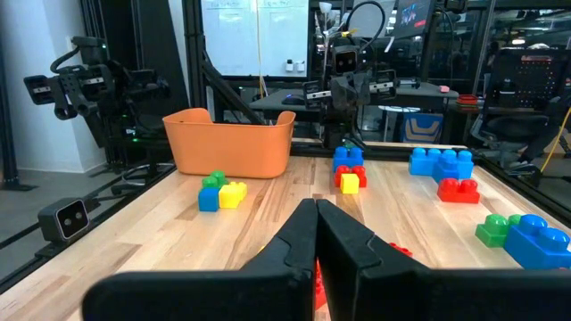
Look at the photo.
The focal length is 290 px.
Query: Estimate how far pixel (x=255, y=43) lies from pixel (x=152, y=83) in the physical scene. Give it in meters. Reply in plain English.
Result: About 2.42 meters apart.
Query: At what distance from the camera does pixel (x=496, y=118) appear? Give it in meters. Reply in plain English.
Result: Maybe 2.39 meters.
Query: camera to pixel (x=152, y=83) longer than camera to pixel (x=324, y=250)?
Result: yes
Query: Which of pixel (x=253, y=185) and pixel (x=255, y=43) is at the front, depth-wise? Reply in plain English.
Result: Looks like pixel (x=253, y=185).
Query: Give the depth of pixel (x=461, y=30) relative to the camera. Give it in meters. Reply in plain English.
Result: Its depth is about 3.48 meters.
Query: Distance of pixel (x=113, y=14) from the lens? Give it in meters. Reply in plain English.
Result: Roughly 2.23 meters.
